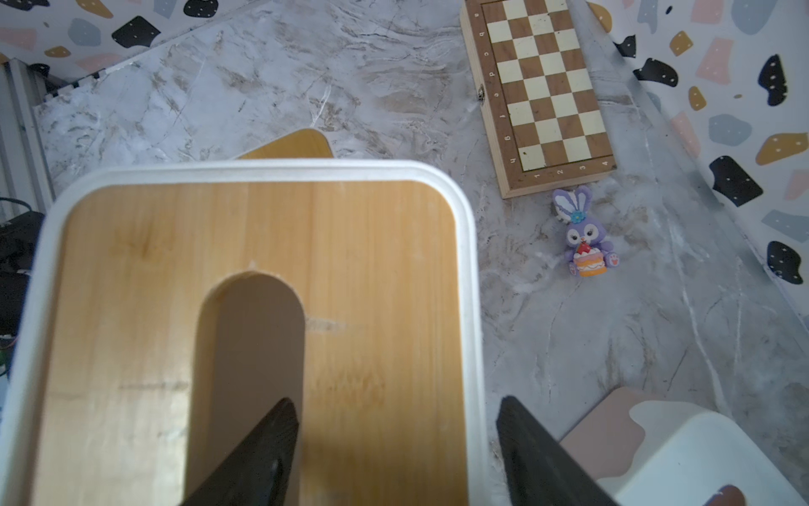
How far above or below the gripper's pointing line does the chessboard @ [546, 132] sit in the in-hand camera?
Options: down: 6 cm | up: 6 cm
up: 6 cm
I'd like the distance from the camera to the small purple plush toy @ [591, 255].
Options: 41 cm | 14 cm | 28 cm | 20 cm
28 cm
Exercise: find the lateral displacement from the fingertips to the chessboard @ [546, 132].
Options: right: 16 cm | left: 16 cm
right: 16 cm
Suppose you drive the end effector forward by 40 cm. Would you still come up short of the chessboard @ [546, 132]?
Options: No | Yes
No
How far should the hand move laterally to line up with the small purple plush toy @ [591, 255]?
Options: right: 19 cm | left: 19 cm
right: 19 cm
